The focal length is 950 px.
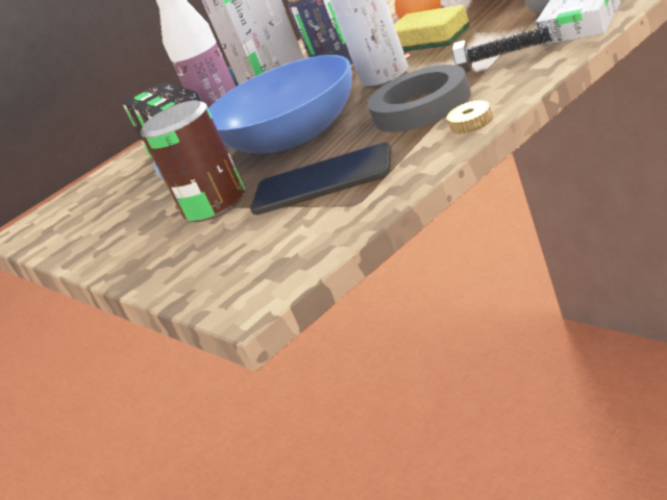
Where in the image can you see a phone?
(322, 178)

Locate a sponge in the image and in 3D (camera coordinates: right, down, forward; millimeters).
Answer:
[431, 28], at (125, -280, 1198)

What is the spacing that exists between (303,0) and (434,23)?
0.17 m

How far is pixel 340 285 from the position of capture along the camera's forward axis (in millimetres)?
819

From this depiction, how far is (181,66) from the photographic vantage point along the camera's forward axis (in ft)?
3.80

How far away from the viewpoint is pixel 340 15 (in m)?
1.12

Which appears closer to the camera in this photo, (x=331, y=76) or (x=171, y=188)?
(x=171, y=188)

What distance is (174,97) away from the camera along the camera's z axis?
1.15 meters

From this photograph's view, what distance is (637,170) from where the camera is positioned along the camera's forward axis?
65.79 inches

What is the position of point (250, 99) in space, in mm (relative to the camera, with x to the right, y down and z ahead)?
(-103, -188, 1180)

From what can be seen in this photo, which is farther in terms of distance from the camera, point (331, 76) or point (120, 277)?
point (331, 76)

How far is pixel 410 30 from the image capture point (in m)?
1.22

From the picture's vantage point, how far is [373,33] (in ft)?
3.68

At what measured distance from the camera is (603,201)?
5.812ft

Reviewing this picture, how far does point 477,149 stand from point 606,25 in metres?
0.27

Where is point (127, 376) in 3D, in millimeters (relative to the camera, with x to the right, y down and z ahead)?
(-549, 338, 2530)

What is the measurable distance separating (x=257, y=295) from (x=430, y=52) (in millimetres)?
515

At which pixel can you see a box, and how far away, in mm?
[577,18], 1049 mm

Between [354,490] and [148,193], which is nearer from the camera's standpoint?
[148,193]

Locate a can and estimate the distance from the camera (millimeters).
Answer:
(193, 160), 967 millimeters

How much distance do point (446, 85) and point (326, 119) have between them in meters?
0.14
